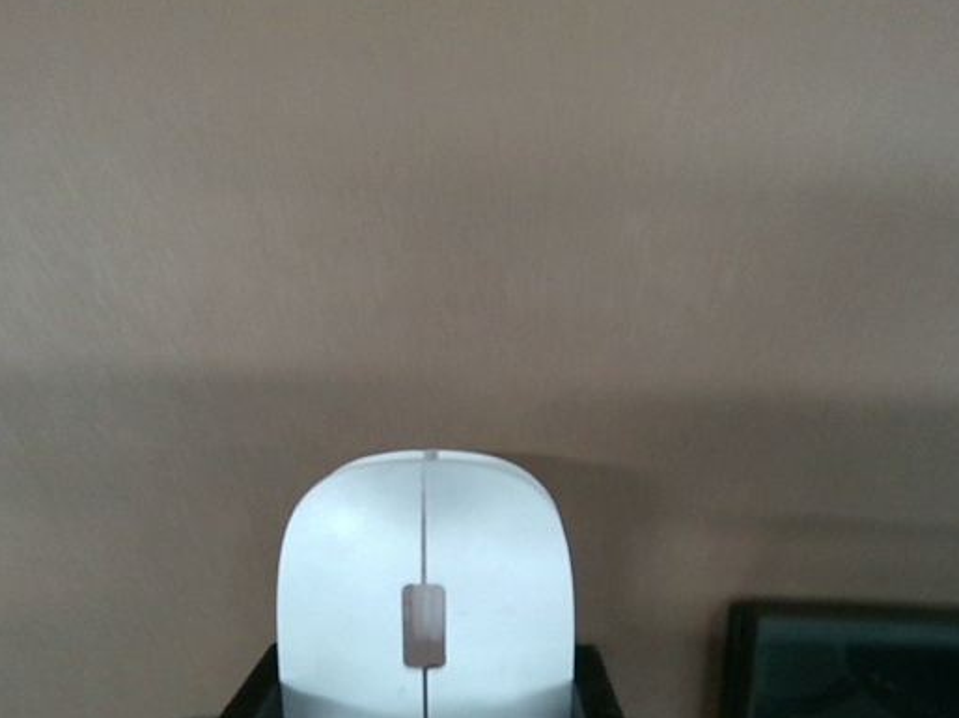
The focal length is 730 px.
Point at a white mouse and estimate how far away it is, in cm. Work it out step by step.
Position in the image: (428, 623)
Edge pixels: (280, 662), (571, 662)
Apparent span = 571 - 280 = 291 px
Real span ≈ 5.6 cm
Depth = focal length × real span / apparent span = 730 × 5.6 / 291 = 14.0 cm
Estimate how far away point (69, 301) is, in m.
0.161
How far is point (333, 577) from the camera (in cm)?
13.6
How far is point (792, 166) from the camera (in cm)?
15.9
